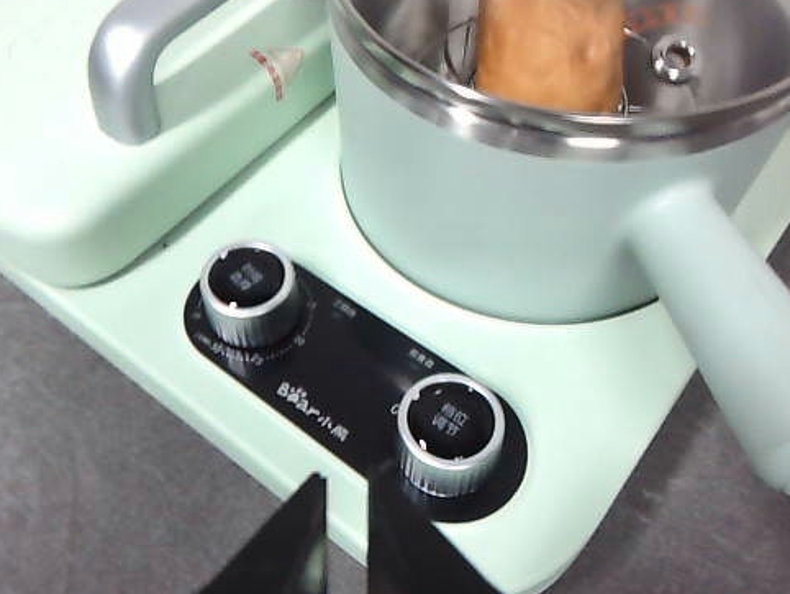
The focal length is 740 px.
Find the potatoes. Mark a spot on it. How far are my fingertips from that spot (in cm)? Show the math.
Where the fingertips would meet: at (350, 496), depth: about 12.3 cm
Potatoes: at (553, 20), depth: about 23.5 cm
Ahead = object depth - fingertip depth = 23.5 - 12.3 = 11.2 cm
Right of the fingertips: about 6.5 cm
Down from the fingertips: about -12.4 cm
Distance = sqrt(ahead^2 + right^2 + down^2) = sqrt(11.2^2 + 6.5^2 + (-12.4)^2) = 17.9 cm
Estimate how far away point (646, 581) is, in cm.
26.9
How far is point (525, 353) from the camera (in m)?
0.258
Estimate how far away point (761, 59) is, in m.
0.242
